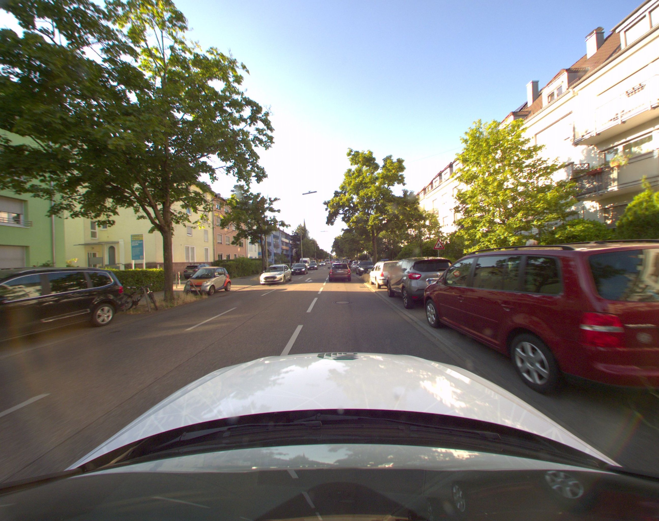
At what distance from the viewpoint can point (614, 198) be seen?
12474 millimetres

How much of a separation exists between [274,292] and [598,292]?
1269 cm

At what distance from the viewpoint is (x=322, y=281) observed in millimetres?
19555

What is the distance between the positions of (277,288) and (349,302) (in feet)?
25.9

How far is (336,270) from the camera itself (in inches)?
712

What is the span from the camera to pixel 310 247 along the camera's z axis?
6169cm

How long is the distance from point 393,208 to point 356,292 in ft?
20.2

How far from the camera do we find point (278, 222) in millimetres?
26458

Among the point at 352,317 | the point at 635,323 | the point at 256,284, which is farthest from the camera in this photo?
the point at 256,284

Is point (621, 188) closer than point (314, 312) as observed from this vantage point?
No

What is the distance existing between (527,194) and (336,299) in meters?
10.7

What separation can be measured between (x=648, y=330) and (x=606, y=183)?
49.5 feet

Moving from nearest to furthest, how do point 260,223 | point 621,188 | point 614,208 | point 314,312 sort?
point 314,312
point 621,188
point 614,208
point 260,223

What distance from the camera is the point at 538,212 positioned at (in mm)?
12735

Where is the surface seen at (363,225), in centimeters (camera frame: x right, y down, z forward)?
(208, -237, 1739)

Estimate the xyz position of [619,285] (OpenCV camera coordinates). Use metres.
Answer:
(2.66, 0.24, 2.30)

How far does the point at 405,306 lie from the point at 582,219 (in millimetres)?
12329

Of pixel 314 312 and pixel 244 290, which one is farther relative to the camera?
pixel 244 290

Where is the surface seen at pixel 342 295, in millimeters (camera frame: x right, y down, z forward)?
(388, 1630, 11275)

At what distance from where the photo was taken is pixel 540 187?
12650 mm

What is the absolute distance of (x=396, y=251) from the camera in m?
40.8

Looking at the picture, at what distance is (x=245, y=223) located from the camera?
24228mm

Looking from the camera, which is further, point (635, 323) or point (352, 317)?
point (352, 317)
